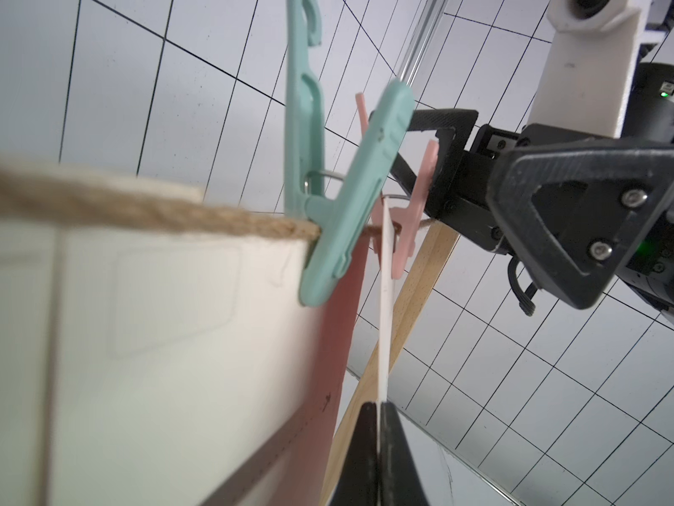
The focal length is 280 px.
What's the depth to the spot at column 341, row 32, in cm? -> 42.8 cm
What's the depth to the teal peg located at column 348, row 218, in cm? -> 6.9 cm
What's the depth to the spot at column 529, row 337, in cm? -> 52.4 cm
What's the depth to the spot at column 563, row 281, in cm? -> 10.0 cm
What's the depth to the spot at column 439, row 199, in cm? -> 17.7 cm
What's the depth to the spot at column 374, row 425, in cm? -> 7.9 cm
